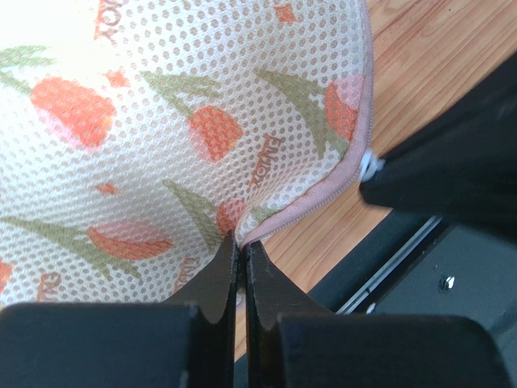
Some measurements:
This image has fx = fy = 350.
[request] How much do the fingers need to go left or right to get in line with the tulip pouch? A rough figure will do.
[reply] 4 centimetres to the left
